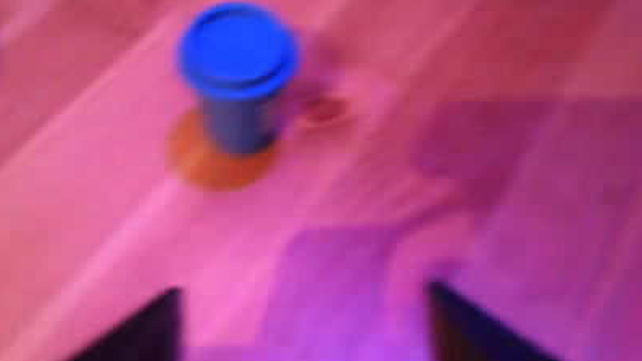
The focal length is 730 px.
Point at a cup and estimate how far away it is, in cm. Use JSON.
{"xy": [237, 52], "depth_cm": 21.1}
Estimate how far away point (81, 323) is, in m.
0.20
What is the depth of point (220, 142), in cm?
23.6
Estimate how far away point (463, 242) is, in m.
0.22
